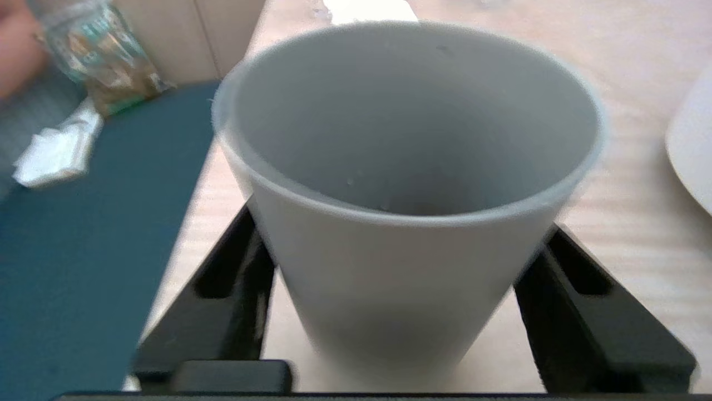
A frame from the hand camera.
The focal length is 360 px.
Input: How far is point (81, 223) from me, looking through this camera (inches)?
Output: I'd estimate 23.4 in.
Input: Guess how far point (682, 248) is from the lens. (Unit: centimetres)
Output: I'd say 16.3 cm.
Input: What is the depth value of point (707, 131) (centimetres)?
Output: Looks like 18.2 cm.
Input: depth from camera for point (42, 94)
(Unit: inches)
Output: It's roughly 32.1 in from the lens.
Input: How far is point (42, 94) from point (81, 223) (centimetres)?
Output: roughly 44.3 cm
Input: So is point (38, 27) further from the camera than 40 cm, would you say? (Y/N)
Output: Y
